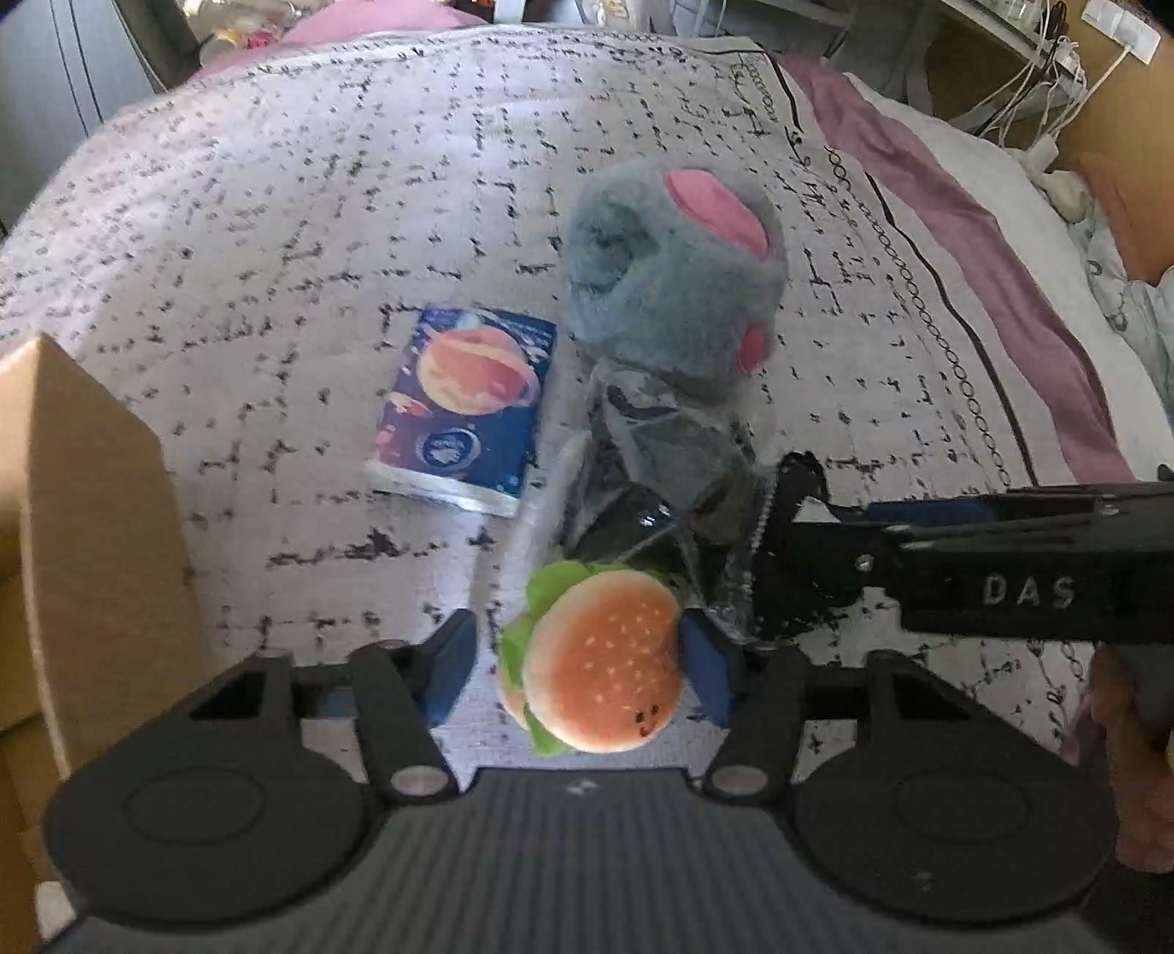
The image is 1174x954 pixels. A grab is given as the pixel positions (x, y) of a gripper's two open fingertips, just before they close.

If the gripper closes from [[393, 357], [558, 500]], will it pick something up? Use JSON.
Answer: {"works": false, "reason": "blocked"}

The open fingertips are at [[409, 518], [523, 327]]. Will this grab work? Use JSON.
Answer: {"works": true}

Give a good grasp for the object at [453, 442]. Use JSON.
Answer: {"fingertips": [[382, 395], [564, 434]]}

